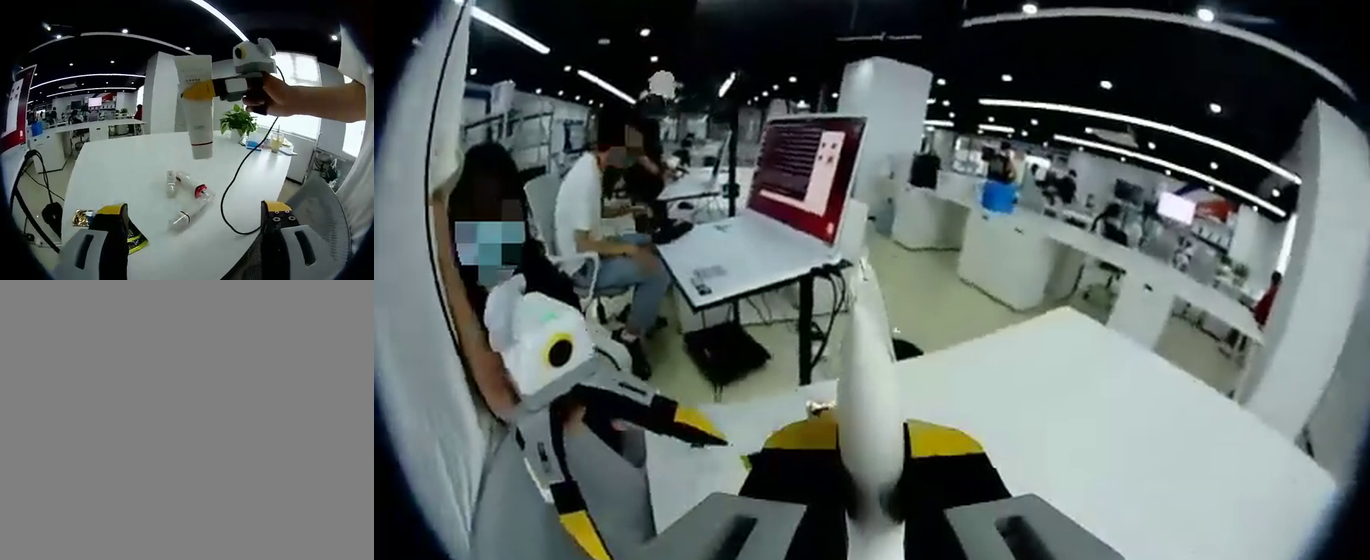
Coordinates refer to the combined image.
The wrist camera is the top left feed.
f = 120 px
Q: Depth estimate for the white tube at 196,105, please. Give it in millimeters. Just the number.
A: 186
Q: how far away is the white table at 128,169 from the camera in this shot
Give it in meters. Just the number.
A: 0.471
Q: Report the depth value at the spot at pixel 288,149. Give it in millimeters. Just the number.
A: 1040
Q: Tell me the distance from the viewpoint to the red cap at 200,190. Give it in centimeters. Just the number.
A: 34.8
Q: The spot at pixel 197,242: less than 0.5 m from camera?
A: Yes.
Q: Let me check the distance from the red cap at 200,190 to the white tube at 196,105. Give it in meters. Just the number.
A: 0.253
